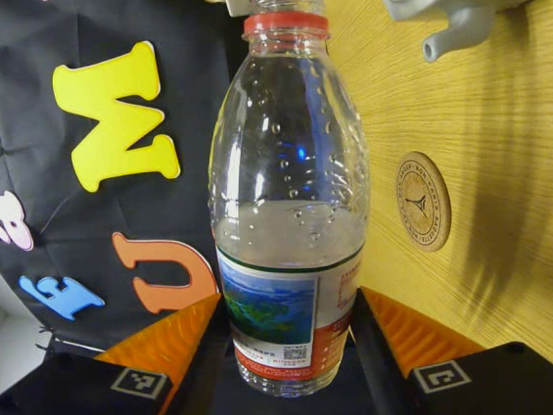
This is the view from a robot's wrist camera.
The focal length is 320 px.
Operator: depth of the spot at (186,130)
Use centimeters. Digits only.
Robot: 59.5
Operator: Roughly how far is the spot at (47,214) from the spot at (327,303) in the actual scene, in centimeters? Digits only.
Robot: 88.5
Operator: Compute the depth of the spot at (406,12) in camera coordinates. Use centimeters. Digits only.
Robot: 9.4
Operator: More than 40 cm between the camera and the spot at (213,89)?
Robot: yes
